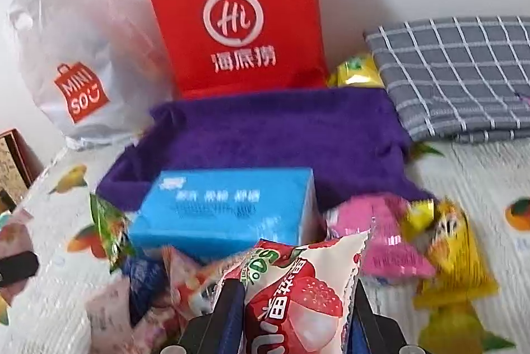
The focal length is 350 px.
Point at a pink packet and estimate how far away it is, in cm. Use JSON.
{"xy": [390, 258], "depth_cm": 22.8}
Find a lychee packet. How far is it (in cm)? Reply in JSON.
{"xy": [300, 290], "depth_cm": 10.5}
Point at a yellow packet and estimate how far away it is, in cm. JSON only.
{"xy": [464, 278], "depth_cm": 23.5}
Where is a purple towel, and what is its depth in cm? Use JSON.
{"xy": [346, 133], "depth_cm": 43.1}
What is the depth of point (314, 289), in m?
0.104
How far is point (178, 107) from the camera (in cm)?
50.4
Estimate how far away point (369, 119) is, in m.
0.434
